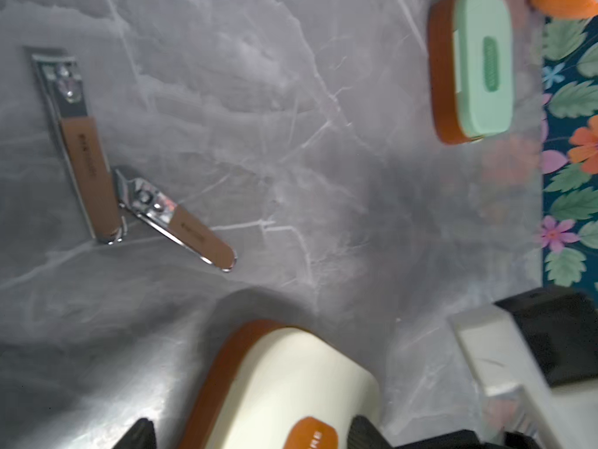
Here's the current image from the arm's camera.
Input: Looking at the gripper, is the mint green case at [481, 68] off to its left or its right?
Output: right
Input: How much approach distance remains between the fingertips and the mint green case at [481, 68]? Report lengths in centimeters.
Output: 22.5
